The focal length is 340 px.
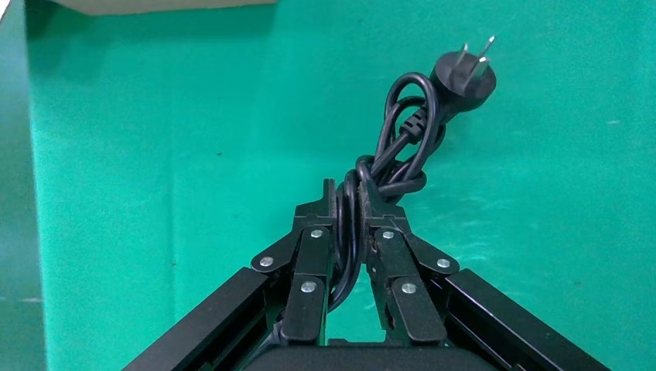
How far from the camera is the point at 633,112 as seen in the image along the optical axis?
8.66 inches

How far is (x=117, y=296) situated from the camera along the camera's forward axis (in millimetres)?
310

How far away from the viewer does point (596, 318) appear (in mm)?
236

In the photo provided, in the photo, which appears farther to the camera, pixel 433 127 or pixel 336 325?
pixel 336 325

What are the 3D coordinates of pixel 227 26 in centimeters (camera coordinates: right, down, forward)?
(-8.0, -13.0, 26.6)

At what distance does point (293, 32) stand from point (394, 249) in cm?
20.6

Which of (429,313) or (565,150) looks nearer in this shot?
(429,313)

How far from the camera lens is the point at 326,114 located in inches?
10.14

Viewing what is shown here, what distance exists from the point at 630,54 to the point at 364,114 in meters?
0.175

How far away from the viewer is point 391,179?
0.174 metres

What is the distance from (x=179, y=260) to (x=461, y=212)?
0.781ft

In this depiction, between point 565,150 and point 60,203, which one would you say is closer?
point 565,150

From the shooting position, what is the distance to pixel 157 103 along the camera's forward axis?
0.285 m

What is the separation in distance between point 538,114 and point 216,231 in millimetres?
260

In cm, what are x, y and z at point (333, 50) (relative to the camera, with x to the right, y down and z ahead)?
(0.3, -10.4, 25.2)

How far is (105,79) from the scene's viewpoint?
0.965 ft

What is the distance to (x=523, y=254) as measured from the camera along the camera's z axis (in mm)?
241

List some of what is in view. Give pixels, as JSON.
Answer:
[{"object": "power cord", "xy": [401, 151]}]
